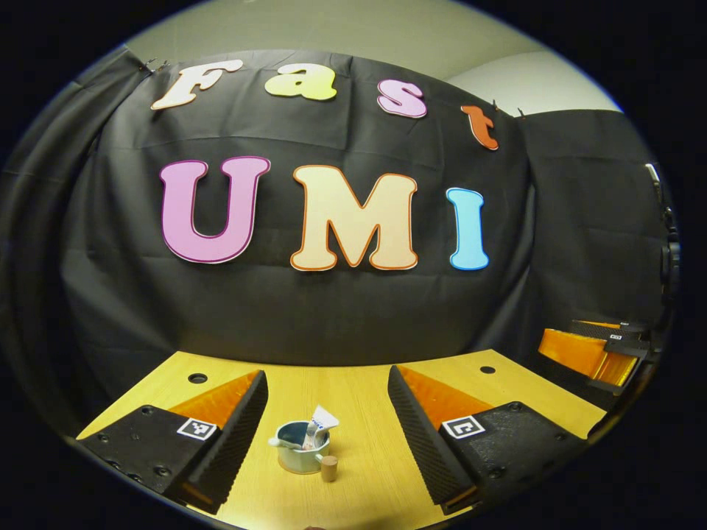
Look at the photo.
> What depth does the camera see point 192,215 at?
49.2 cm.
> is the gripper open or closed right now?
it's open
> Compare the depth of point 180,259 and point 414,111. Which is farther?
Point 414,111.
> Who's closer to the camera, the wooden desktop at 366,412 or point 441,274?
The wooden desktop at 366,412.
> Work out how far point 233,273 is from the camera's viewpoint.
54.9 cm.
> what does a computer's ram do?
it temporarily holds the data and programs the computer is using so it can get to them quickly.
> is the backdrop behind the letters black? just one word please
yes
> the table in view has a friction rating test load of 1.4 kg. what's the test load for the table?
1.4 kg
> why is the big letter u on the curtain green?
the big u is actually purple, not green.
